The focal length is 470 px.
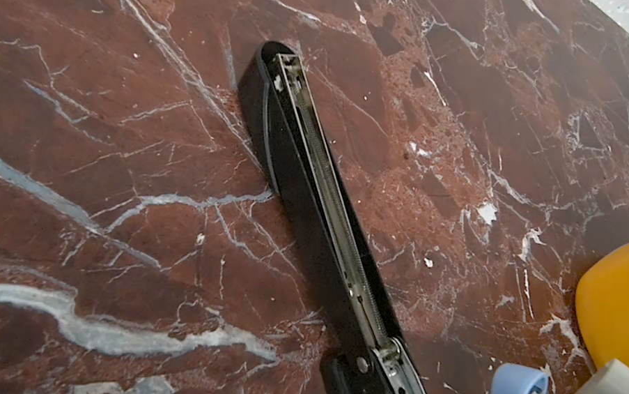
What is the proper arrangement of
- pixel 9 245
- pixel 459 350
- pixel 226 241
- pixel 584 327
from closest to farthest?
pixel 9 245 < pixel 226 241 < pixel 459 350 < pixel 584 327

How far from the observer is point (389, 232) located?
263mm

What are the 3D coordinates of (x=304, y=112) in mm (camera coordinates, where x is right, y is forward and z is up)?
(-5, 217, 36)

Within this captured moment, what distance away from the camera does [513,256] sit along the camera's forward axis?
0.323m

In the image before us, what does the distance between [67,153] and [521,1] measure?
478 millimetres

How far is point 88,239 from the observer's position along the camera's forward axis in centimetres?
17.0

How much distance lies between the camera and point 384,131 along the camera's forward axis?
0.964ft

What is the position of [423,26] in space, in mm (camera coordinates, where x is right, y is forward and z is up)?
(82, 367, 121)

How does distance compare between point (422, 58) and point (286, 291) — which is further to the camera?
point (422, 58)

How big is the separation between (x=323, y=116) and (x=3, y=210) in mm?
163

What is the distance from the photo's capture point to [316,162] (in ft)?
0.692

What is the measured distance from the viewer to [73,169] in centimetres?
17.6

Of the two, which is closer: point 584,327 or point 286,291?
point 286,291

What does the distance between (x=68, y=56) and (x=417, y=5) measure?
27.0 centimetres

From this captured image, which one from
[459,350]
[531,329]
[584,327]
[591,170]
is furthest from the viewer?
[591,170]

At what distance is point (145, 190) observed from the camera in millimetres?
190

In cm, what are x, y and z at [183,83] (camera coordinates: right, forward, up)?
(-6.2, 22.0, 5.0)

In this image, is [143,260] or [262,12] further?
[262,12]

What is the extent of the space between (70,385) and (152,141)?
0.095 meters

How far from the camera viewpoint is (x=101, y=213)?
176 mm

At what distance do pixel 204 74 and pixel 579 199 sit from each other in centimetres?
34.0

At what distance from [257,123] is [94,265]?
97 mm

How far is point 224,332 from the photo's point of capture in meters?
0.187
